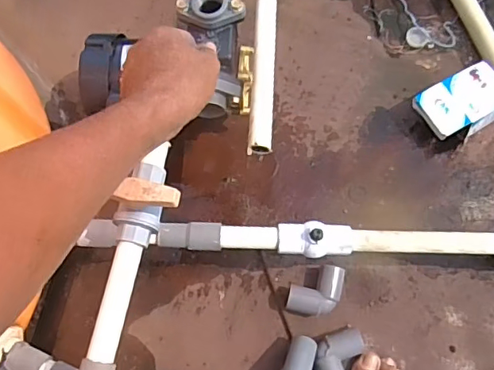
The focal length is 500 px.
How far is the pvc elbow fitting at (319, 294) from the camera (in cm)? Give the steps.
Edges: (288, 290), (342, 290)
Real size ≈ 7.1 cm
Apparent size = 342 − 288 = 54 px
Distance from the camera = focal length × real size / apparent size = 500 × 7.1 / 54 = 65.7 cm
